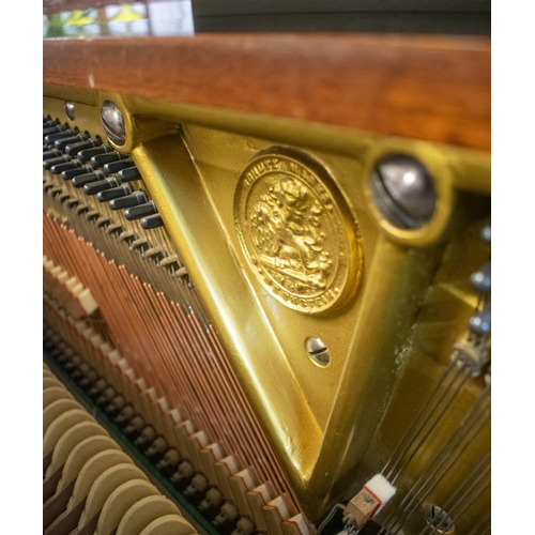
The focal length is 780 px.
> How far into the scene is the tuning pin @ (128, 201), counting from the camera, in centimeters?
48.0
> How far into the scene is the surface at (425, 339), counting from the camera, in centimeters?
36.2
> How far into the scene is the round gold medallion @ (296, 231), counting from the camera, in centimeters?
38.3
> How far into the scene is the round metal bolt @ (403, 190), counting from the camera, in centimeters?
29.7
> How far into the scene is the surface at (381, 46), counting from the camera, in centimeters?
28.3
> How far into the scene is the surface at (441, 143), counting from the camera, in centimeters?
28.1
